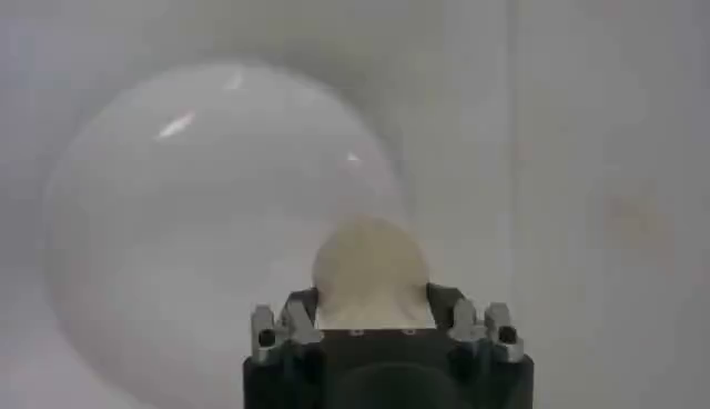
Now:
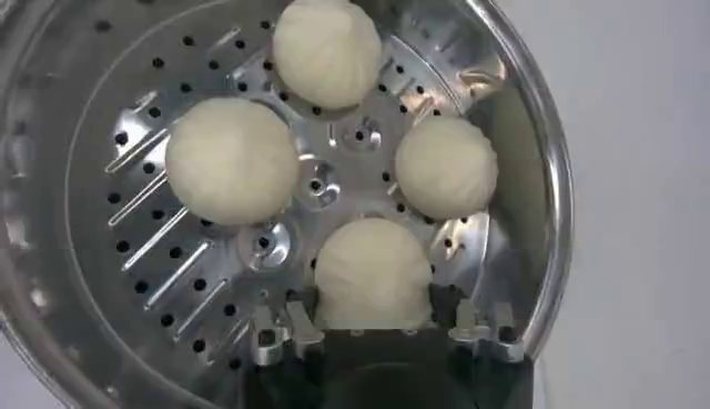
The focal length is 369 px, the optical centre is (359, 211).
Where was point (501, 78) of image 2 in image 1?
out of view
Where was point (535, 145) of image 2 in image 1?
out of view
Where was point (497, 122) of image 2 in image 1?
out of view
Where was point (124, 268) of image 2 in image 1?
out of view
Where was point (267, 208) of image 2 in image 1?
out of view
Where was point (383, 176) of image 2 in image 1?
out of view
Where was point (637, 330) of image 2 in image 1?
out of view
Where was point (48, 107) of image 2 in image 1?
out of view
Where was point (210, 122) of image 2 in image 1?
out of view
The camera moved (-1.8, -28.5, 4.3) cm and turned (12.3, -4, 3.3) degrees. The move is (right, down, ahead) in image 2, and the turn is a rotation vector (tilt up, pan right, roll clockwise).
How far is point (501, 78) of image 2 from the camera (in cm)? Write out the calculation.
Same point in image 1: out of view, so can't triangulate
Depth by eye ≈ 25.2 cm
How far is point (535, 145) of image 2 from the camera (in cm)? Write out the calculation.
Same point in image 1: out of view, so can't triangulate
Depth by eye ≈ 23.5 cm
